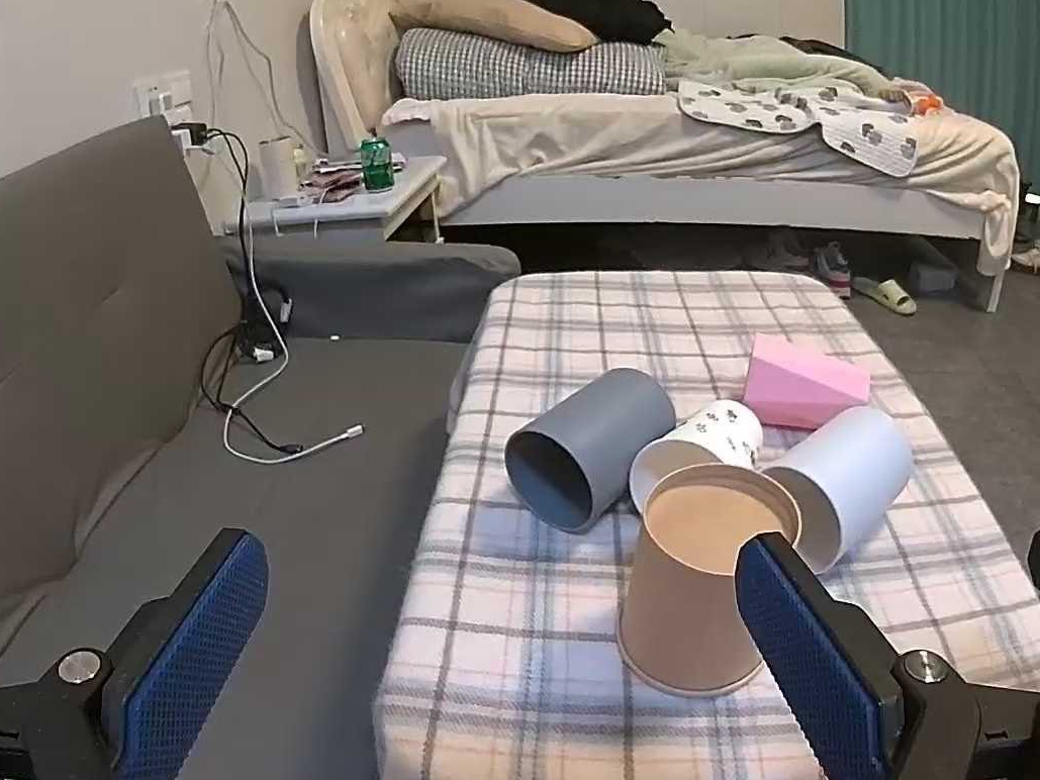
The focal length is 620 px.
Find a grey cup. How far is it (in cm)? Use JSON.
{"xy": [588, 448], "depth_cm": 35.2}
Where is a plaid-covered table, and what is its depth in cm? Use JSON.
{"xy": [593, 695], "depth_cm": 27.4}
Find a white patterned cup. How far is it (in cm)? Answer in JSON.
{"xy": [710, 443], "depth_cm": 33.5}
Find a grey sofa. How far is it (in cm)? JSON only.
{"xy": [17, 443], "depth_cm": 57.8}
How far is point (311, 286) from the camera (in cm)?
105.8
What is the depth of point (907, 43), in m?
2.509
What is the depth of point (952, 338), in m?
1.493
